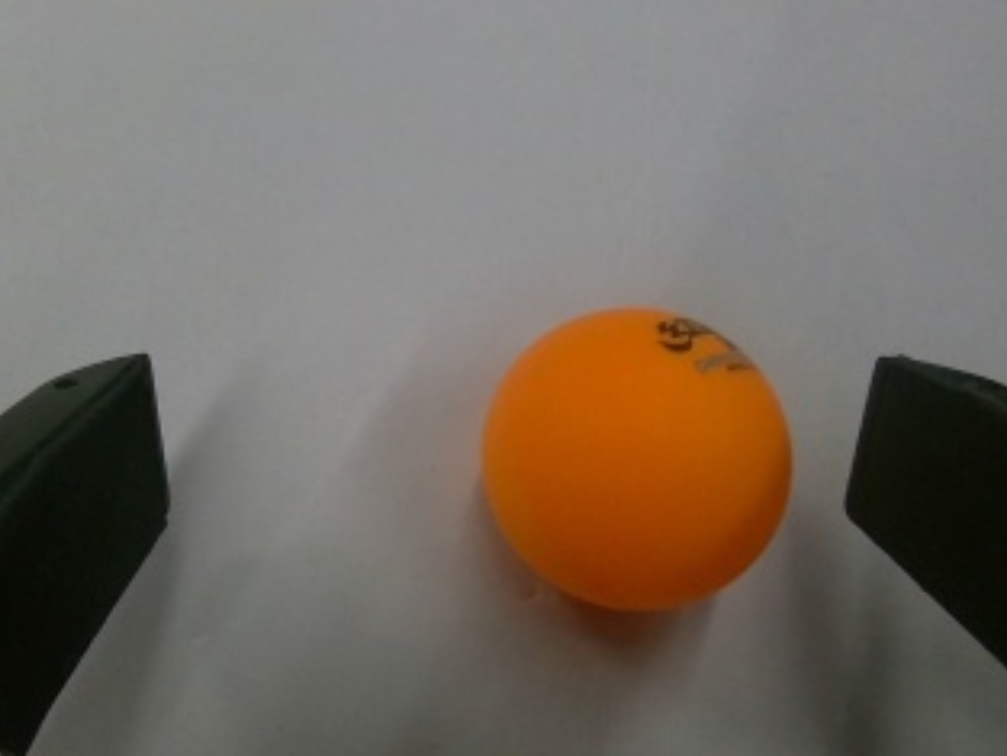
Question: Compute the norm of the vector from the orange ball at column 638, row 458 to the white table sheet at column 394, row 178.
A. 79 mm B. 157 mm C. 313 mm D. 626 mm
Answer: A

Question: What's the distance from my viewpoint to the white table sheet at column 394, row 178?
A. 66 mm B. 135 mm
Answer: B

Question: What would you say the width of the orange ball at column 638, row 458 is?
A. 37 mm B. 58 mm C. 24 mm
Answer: A

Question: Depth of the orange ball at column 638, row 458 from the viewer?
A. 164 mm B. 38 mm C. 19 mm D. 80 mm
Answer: D

